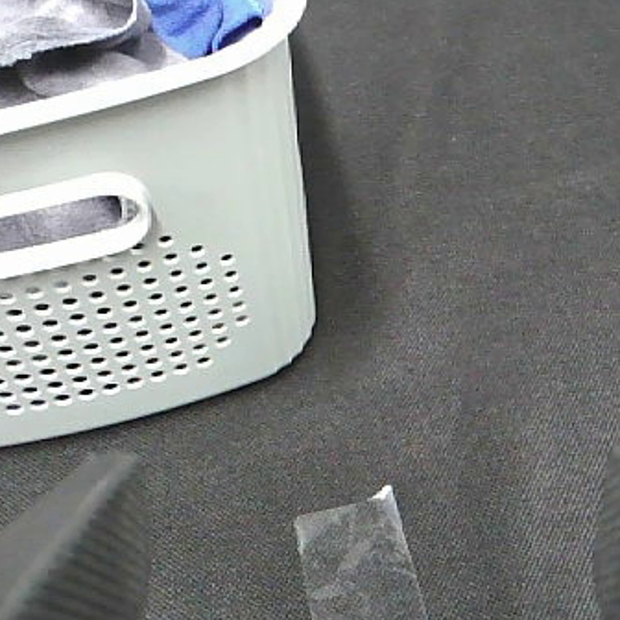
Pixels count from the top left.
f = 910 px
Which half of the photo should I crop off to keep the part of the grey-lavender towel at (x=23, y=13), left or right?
right
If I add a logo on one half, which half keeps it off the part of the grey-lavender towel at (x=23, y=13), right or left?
right
